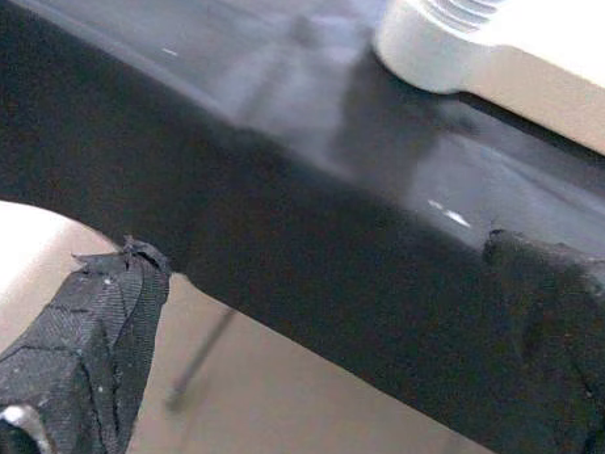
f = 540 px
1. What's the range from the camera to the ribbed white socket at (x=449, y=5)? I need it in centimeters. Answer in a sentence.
The scene depth at the ribbed white socket at (x=449, y=5) is 23.9 cm.
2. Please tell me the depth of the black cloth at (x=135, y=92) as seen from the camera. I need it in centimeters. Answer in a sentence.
The camera sees the black cloth at (x=135, y=92) at a depth of 21.4 cm.
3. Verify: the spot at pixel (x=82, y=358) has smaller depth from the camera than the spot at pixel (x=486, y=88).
Yes
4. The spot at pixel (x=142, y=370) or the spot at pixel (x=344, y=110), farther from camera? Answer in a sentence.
Between the spot at pixel (x=142, y=370) and the spot at pixel (x=344, y=110), the one lying at greater depth is the spot at pixel (x=344, y=110).
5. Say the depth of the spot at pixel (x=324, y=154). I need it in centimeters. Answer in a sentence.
The camera is separated from the spot at pixel (x=324, y=154) by 22.4 cm.
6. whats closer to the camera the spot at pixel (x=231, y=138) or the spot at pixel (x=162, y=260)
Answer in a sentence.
Between the spot at pixel (x=231, y=138) and the spot at pixel (x=162, y=260), the one closer to the camera is the spot at pixel (x=162, y=260).
